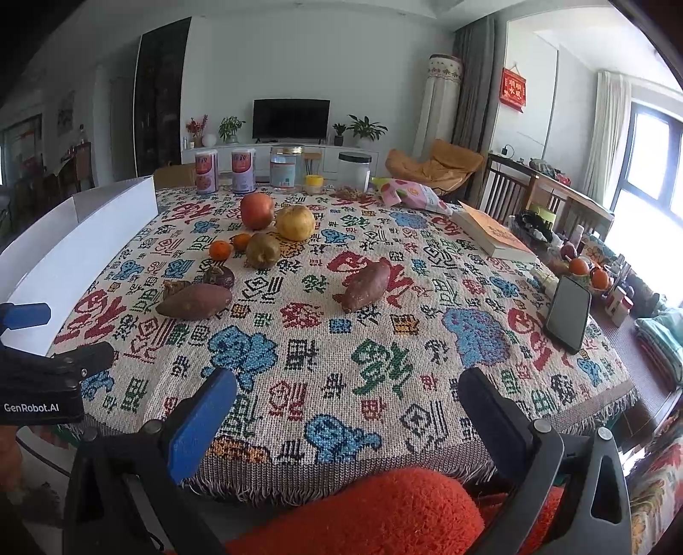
How far off is the surface at (493, 381) from the surface at (282, 245)?
[A] 1.250 meters [B] 0.823 meters [C] 0.357 meters [D] 0.542 meters
Answer: C
Give me the depth of the surface at (171, 367).
[A] 0.206 meters [B] 0.110 meters
Answer: A
I'd like the distance from the camera to the surface at (206, 116).
[A] 5.406 meters [B] 1.513 meters [C] 3.536 meters [D] 2.313 meters
Answer: D
Say how far the surface at (342, 81) is from the surface at (423, 226).
[A] 2.815 meters [B] 1.450 meters [C] 0.747 meters
Answer: A
From the camera, how far is the surface at (282, 245)?
[A] 0.627 meters [B] 0.272 meters [C] 0.953 meters [D] 0.413 meters
Answer: D
